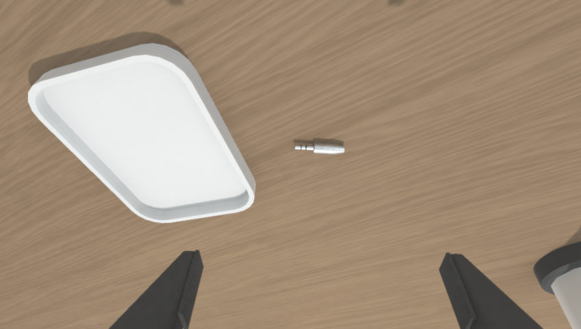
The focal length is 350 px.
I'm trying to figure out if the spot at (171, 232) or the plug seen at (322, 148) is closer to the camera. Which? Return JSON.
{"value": "plug seen at (322, 148)"}
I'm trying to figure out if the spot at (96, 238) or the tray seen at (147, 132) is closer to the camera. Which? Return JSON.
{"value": "tray seen at (147, 132)"}
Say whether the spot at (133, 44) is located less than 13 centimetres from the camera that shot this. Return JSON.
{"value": false}
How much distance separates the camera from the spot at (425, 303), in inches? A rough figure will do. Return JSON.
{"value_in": 18}
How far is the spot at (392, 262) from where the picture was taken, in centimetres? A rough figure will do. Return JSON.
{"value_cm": 37}
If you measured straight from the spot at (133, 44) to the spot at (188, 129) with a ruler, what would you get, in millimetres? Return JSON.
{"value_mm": 63}
